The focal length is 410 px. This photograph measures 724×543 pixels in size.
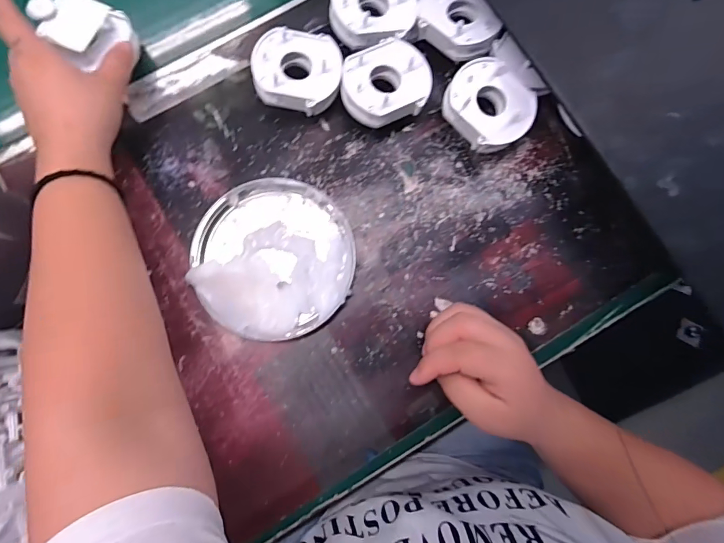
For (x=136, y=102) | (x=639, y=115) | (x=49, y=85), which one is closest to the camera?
(x=49, y=85)

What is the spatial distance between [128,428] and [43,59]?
0.264m

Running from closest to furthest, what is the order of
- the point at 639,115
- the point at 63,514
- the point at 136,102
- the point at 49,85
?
1. the point at 63,514
2. the point at 49,85
3. the point at 639,115
4. the point at 136,102

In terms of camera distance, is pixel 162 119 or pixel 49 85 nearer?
pixel 49 85

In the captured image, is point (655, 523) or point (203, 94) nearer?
point (655, 523)

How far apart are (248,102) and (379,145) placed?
120 millimetres

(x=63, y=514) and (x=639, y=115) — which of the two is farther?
(x=639, y=115)

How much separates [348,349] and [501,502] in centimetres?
15.7

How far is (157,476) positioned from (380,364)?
17.3cm

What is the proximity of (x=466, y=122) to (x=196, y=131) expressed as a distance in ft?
0.752

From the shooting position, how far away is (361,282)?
13.46 inches

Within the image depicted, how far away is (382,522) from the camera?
0.299 metres

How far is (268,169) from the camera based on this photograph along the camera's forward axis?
35.3 cm

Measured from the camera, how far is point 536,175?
0.361m

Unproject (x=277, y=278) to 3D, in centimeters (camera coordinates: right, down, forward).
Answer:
(-6.8, 0.6, 32.9)

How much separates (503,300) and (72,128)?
0.342 meters

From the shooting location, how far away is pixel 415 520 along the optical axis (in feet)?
0.950

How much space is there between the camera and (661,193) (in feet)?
1.009

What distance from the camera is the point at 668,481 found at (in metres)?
0.316

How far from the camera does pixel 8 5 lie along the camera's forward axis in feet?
0.940

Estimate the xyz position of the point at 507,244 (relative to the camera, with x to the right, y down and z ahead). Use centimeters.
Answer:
(12.2, -2.2, 35.2)

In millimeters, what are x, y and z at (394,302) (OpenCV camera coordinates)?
(26, 26, 340)

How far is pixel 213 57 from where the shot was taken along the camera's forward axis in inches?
14.48
